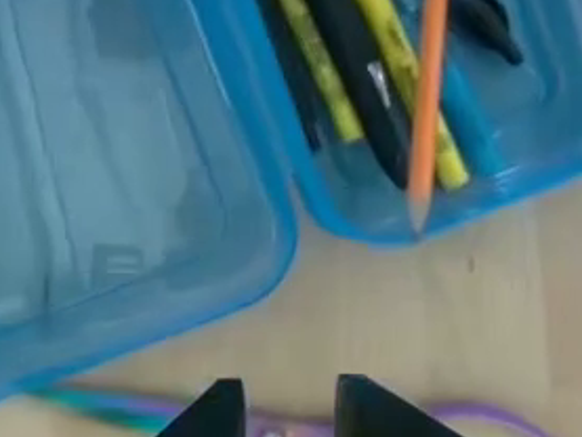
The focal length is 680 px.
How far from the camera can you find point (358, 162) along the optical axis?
0.851ft

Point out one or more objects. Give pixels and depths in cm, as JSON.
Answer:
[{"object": "purple-handled scissors", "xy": [499, 414], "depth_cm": 26.2}, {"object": "orange pencil", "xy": [431, 51], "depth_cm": 23.9}]

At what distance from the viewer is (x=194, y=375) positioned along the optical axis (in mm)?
241

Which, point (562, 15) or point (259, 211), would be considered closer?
point (259, 211)

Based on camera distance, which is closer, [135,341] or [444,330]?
[135,341]

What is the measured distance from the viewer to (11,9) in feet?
0.774

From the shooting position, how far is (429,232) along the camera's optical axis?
0.747ft

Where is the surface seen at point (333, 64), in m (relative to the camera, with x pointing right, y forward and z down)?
(0.014, 0.253, -0.055)

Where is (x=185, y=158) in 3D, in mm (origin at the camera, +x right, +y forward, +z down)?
(-38, 246, -21)

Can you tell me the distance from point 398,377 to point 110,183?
0.129 meters

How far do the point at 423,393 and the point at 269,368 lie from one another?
0.198 feet

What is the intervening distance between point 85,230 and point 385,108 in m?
0.114

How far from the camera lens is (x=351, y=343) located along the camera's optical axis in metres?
0.255

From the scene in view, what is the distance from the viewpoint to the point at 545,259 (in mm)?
275

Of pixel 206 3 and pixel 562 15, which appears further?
pixel 562 15

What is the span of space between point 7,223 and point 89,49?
68 mm

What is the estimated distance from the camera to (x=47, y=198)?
0.766ft

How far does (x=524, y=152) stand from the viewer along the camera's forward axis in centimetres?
27.3
